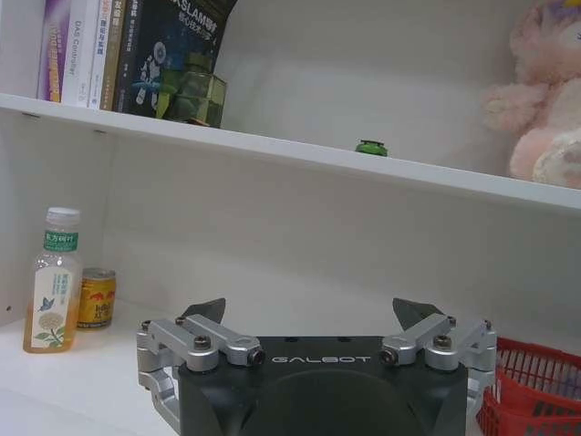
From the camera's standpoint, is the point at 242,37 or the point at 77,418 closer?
the point at 77,418

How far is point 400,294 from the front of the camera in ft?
2.00

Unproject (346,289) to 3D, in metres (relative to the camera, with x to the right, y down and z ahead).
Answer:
(0.098, 0.126, 0.631)

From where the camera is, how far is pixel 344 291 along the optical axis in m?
0.63

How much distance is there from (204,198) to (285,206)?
0.509 feet

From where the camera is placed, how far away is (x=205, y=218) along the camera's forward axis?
0.68 metres

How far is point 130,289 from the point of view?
0.72 m

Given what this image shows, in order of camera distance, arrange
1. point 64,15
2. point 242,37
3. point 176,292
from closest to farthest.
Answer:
point 64,15, point 242,37, point 176,292

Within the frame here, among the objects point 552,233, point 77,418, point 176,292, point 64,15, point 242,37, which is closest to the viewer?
point 77,418

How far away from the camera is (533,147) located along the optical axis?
39.0cm

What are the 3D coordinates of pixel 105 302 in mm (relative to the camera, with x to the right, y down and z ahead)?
(-303, 138, 583)

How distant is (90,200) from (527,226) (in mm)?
761

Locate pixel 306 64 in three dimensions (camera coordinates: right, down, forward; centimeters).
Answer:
(2.7, -26.5, 62.0)

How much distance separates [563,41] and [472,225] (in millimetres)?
273

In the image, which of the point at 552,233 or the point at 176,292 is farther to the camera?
the point at 176,292

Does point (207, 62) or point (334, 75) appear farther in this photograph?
point (334, 75)

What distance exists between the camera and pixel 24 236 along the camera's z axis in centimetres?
55.1

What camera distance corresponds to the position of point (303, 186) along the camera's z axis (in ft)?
2.09

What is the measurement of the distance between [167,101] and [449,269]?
0.52m

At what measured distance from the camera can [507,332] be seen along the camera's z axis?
58.1 centimetres

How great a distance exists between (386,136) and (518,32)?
22.4 centimetres

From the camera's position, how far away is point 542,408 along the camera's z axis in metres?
0.41

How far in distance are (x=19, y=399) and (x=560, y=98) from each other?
0.72m
